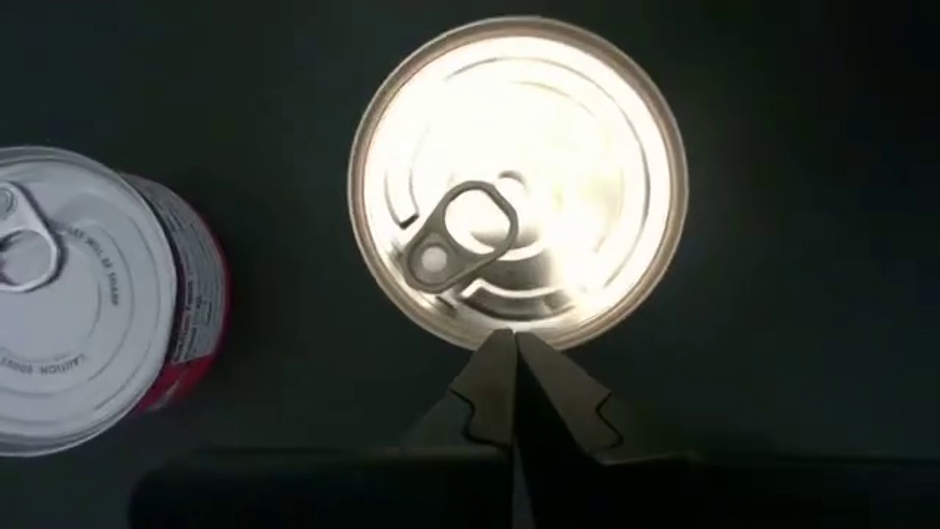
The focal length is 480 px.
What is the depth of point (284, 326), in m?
0.164
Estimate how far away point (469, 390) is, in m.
0.074
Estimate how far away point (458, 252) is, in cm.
14.1
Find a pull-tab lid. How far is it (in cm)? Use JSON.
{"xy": [85, 322], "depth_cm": 13.1}
